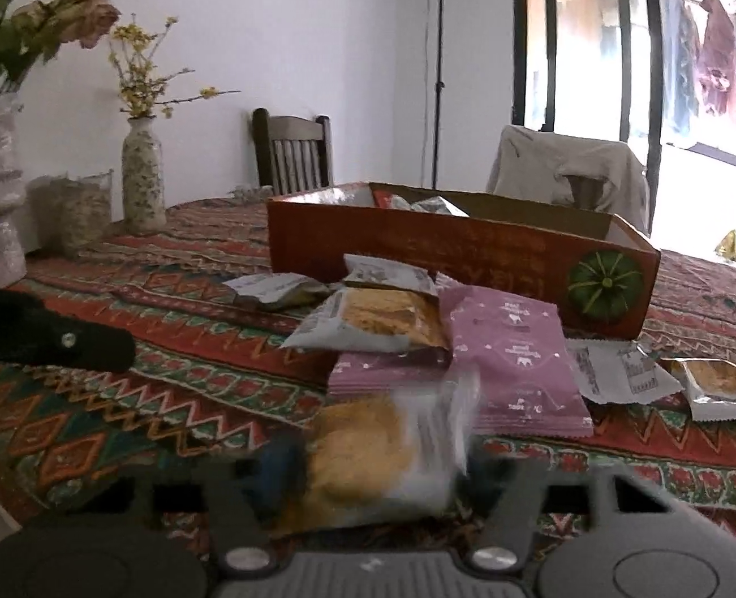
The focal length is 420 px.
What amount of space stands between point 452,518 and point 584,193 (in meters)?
1.304

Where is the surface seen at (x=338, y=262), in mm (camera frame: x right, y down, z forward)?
(-26, -31, 359)

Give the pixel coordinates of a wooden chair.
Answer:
(293,154)

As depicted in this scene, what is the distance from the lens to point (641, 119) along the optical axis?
1697mm

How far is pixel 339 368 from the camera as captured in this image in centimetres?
20.1

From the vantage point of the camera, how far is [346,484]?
0.102 metres

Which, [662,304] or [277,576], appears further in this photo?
[662,304]

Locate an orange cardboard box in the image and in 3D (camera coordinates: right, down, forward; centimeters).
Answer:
(429, 250), at (4.7, -3.7, 32.2)

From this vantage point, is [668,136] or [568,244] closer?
[568,244]

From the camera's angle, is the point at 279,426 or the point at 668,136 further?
the point at 668,136

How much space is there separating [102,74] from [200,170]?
358mm

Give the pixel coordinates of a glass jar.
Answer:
[84, 211]

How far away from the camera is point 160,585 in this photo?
43 millimetres

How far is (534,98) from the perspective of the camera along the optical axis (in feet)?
6.159

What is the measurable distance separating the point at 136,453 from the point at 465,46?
2.196 metres

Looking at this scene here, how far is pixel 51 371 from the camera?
0.698 ft

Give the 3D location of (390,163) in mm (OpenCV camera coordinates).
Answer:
(114, -699, 2084)

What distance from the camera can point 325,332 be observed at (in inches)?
8.18

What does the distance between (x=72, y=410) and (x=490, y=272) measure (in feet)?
0.959

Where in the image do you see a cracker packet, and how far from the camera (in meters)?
(366, 454), 0.108 meters

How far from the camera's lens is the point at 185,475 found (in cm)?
7.7
